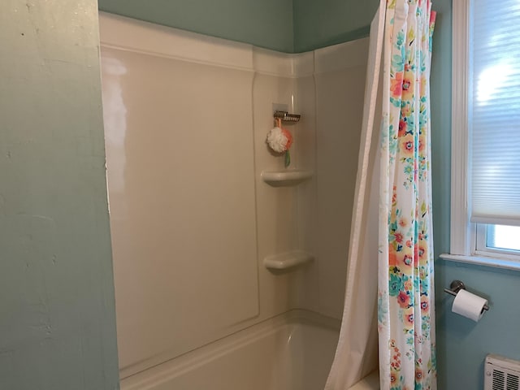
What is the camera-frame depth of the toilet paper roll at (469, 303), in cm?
154.0
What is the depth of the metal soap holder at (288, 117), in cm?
222.1
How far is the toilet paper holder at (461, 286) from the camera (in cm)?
164.6
